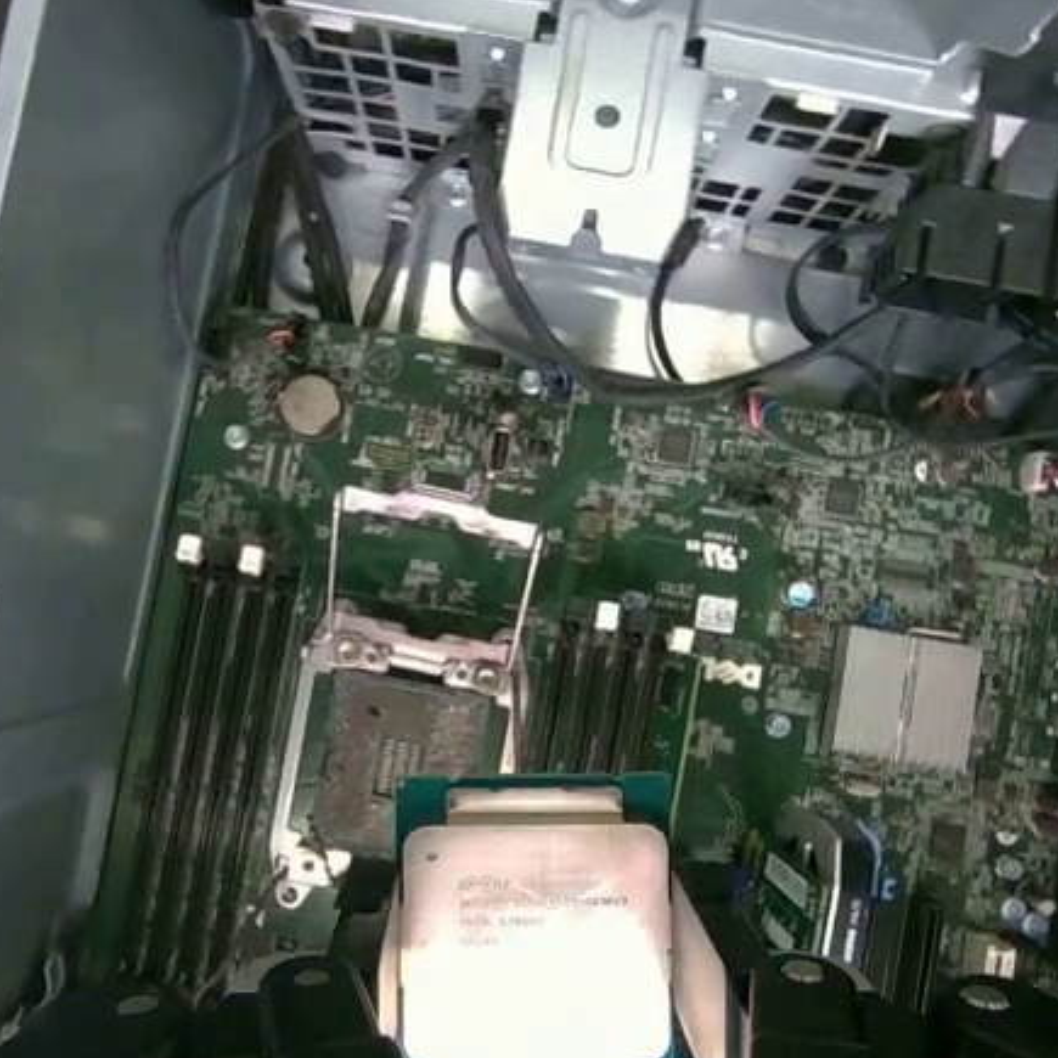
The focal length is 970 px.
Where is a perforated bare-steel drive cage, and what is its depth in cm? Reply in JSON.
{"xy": [745, 81], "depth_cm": 25.2}
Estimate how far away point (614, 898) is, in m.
0.15
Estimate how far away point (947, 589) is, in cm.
32.0
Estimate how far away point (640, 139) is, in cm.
24.7
